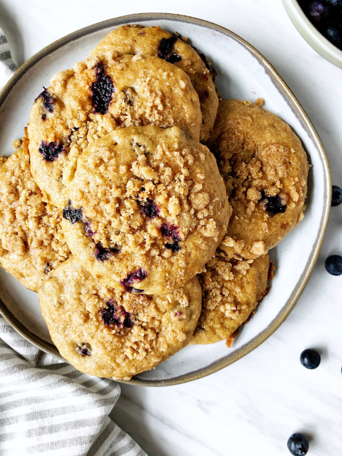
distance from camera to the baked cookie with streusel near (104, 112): 30.3 cm.
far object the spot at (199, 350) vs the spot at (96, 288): The spot at (199, 350).
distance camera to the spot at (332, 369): 40.0 cm.
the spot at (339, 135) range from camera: 37.0 cm.
